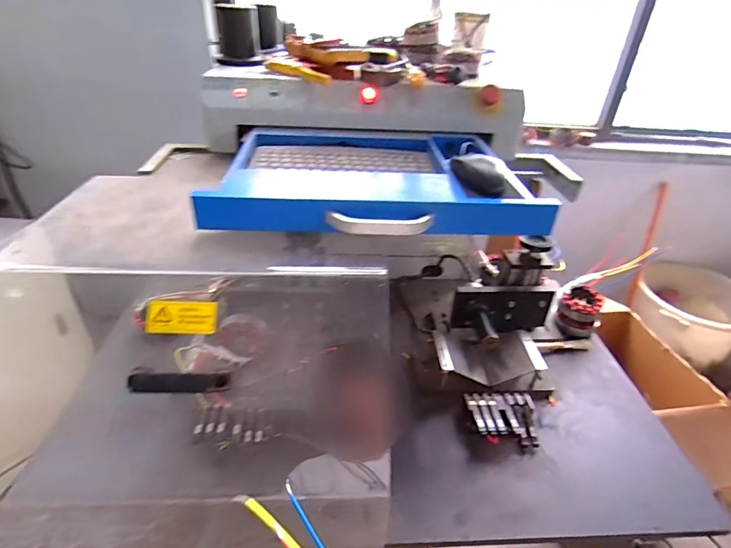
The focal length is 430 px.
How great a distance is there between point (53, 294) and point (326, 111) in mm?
1158

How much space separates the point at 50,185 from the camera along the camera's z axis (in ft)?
5.583

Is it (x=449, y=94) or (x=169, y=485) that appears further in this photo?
(x=449, y=94)

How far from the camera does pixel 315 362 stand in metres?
0.795

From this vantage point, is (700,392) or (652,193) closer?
(700,392)

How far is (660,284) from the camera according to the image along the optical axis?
1.828 metres

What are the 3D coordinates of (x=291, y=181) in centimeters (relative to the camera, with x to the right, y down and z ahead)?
(-10.6, -13.3, 61.3)

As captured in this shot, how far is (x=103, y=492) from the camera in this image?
0.631m

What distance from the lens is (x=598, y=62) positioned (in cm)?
153.7

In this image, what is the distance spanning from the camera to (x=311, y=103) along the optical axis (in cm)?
77.5

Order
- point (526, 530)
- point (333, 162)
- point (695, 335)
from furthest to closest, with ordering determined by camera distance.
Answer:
point (695, 335) → point (333, 162) → point (526, 530)

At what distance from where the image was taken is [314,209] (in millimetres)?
552

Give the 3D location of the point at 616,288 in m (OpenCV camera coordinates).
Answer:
(0.996, 0.056, 1.693)

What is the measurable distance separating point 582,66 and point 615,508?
1570 mm

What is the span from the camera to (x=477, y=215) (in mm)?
582

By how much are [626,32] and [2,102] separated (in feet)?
7.098

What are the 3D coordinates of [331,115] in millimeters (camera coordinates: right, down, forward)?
(-62, -292, 784)

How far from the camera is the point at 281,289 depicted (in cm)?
77.3

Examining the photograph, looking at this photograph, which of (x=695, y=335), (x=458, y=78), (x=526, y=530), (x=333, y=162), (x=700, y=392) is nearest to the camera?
(x=526, y=530)

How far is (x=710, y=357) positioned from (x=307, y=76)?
167.4cm

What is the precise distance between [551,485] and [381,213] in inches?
18.72

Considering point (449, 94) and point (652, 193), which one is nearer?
point (449, 94)

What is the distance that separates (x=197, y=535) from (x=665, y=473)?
880 millimetres
